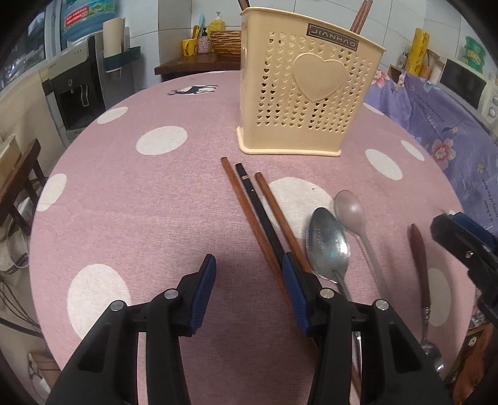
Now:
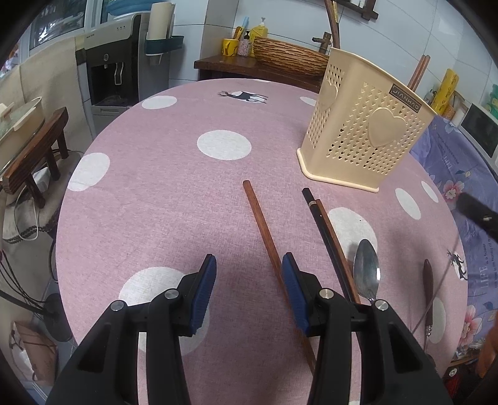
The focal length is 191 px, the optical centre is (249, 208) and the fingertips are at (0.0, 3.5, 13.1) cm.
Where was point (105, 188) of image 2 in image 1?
[61, 203]
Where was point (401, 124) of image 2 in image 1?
[339, 68]
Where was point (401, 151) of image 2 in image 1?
[353, 101]
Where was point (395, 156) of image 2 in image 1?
[347, 109]
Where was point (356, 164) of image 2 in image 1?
[299, 126]
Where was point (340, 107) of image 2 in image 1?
[252, 66]
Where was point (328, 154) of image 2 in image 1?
[259, 122]
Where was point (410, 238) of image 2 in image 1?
[387, 202]
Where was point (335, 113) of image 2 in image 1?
[249, 74]
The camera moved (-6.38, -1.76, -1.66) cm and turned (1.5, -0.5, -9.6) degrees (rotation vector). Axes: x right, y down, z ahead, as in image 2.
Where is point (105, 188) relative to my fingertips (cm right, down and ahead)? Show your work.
Same point in image 1: (61, 203)
Lens distortion: too large to triangulate
Estimated depth ≈ 16.1 cm
Right of the camera ≈ -15.5 cm
Down from the camera ≈ -2.2 cm
Offset = (right, down, depth) - fingertips = (-15.5, -2.2, 16.1) - (0.0, 3.5, 13.1) = (-15.5, -5.7, 3.0) cm
Between the fingers? no
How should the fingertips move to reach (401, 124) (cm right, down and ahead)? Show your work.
Same point in image 1: (339, 68)
Lens distortion: too large to triangulate
Estimated depth ≈ 14.5 cm
Right of the camera ≈ 16.8 cm
Down from the camera ≈ -9.3 cm
Offset = (right, down, depth) - fingertips = (16.8, -9.3, 14.5) - (0.0, 3.5, 13.1) = (16.8, -12.8, 1.4) cm
Between the fingers? no
